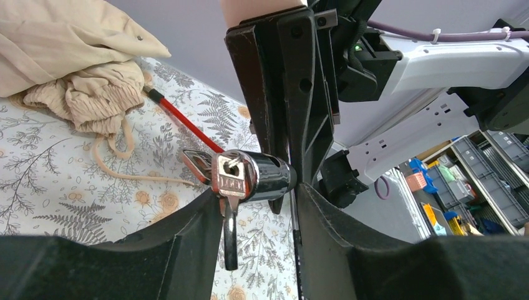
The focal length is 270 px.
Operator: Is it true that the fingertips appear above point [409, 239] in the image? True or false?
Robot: True
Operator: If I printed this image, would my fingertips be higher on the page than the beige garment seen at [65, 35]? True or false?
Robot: False
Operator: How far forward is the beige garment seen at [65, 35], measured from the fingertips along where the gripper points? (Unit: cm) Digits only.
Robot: 26.6
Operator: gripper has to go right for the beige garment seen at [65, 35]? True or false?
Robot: False
